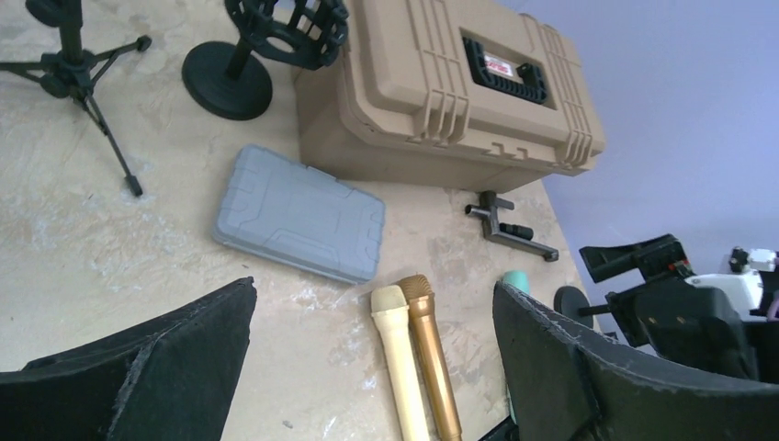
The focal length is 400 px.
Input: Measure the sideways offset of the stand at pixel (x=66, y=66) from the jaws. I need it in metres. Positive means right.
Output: -0.283
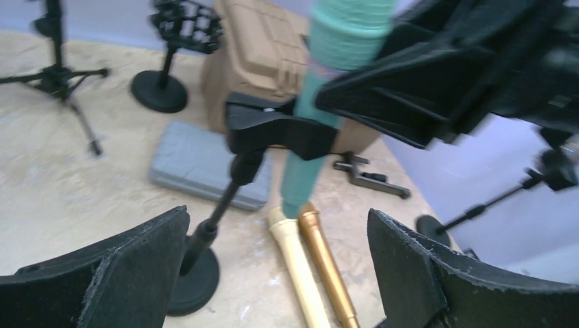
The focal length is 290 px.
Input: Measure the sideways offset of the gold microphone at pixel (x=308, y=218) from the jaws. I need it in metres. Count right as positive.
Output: +0.034
